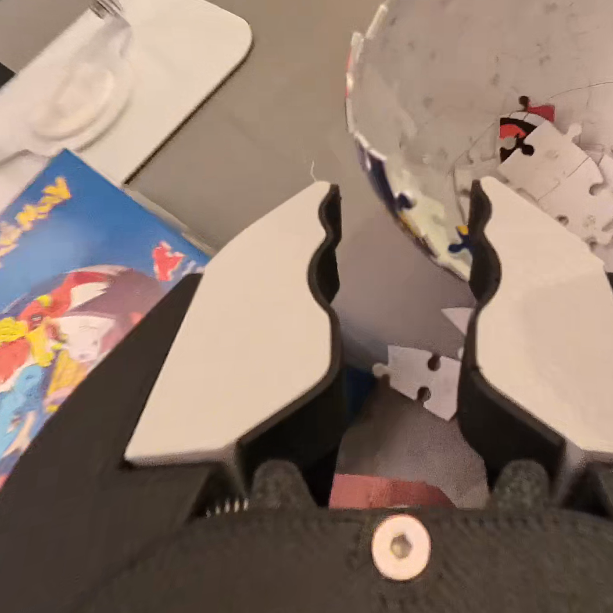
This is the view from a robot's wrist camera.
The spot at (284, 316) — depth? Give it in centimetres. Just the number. 8.6
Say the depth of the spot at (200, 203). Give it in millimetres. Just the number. 278
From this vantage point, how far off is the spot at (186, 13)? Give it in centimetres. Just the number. 33.3
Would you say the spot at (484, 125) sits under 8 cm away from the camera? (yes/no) no
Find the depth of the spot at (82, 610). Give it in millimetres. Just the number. 56
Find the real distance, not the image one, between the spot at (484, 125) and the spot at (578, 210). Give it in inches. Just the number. 1.9
